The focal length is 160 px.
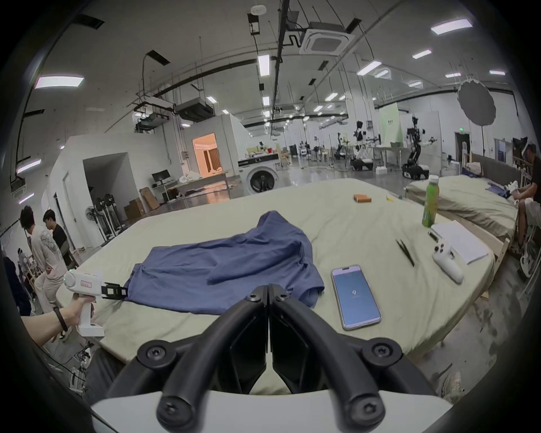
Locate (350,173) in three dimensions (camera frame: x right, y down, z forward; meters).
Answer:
(2.407, -1.317, 4.351)

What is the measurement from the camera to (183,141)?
241.14 inches

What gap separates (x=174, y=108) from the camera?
4625 mm

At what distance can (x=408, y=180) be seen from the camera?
109.66 inches

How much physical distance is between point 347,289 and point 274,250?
201 millimetres

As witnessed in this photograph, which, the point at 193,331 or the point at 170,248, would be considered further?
the point at 170,248

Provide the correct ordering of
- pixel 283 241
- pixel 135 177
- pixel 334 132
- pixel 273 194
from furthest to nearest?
pixel 334 132, pixel 135 177, pixel 273 194, pixel 283 241

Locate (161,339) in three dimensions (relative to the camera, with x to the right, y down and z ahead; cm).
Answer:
(-23.4, 26.1, 22.1)

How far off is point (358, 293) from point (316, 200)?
626 millimetres

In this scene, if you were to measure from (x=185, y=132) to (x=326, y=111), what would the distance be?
7434mm

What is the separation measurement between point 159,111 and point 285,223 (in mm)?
7541

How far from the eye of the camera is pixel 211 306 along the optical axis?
0.307 metres

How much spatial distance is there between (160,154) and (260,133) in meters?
5.128

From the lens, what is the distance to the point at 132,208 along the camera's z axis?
430.0cm

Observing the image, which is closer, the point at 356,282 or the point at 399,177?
the point at 356,282

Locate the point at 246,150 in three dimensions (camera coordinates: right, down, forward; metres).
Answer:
(-1.272, -3.447, 7.882)

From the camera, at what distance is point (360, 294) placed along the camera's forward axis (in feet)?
0.855

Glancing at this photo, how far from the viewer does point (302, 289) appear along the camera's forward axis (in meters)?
0.294

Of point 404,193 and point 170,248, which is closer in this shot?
point 170,248

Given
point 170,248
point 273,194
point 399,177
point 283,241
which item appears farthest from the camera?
point 399,177

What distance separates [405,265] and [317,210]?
46.0cm

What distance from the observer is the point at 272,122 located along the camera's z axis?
7587 mm

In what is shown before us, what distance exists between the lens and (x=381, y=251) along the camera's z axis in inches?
14.21
